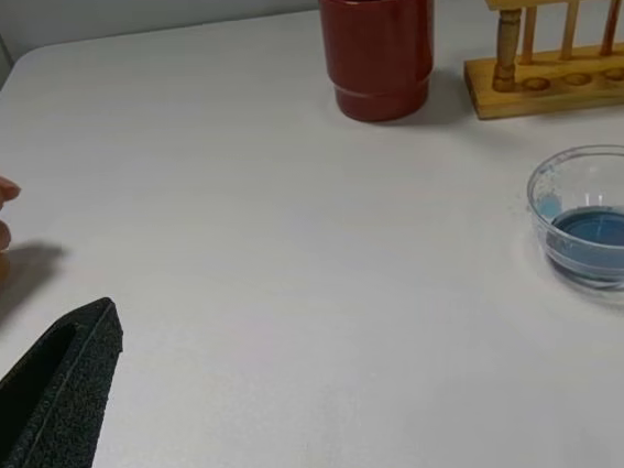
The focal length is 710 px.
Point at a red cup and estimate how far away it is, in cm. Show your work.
Pixel: (374, 29)
Edges: (324, 38), (431, 38)
Span in pixels = 431 - 324 = 107 px
Physical span ≈ 7.3 cm
Depth = focal length · physical span / span in pixels = 710 · 7.3 / 107 = 48.4 cm
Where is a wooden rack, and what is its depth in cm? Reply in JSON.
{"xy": [570, 78], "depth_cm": 50.6}
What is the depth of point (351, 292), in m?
0.402
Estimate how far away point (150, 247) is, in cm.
45.0
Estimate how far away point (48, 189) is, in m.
0.507
